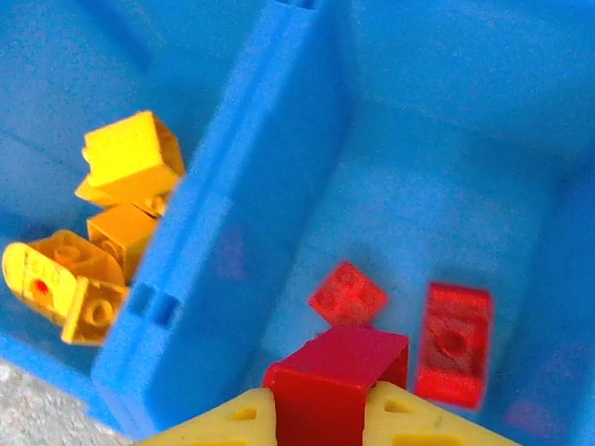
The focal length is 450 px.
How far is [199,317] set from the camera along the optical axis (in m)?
0.175

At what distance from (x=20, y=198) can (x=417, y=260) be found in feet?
0.771

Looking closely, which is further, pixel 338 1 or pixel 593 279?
pixel 338 1

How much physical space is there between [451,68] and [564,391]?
6.13 inches

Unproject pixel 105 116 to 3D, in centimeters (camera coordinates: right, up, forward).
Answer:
(-12.6, 7.0, 30.1)

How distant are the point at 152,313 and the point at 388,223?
0.150 metres

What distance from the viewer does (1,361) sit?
0.960ft

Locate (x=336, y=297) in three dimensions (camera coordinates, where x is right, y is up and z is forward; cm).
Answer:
(2.1, -4.0, 24.2)

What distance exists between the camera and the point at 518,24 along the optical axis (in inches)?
7.11

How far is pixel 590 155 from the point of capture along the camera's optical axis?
0.694 feet

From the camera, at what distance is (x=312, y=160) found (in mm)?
240

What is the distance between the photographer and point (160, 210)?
10.97 inches

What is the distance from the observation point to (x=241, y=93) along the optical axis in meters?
0.179

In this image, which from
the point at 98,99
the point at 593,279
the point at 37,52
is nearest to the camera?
the point at 593,279

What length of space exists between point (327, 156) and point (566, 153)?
13.1 cm

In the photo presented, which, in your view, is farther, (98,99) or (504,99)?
(98,99)

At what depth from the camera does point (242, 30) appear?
263 millimetres

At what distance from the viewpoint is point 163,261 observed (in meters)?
0.165

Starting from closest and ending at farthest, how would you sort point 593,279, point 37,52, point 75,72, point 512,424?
point 593,279, point 512,424, point 37,52, point 75,72

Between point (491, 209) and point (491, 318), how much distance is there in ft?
0.203

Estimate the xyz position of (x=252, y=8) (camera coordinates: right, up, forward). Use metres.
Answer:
(-0.023, 0.112, 0.240)

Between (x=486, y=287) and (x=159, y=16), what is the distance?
0.836 ft

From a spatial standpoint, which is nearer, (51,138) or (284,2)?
(284,2)
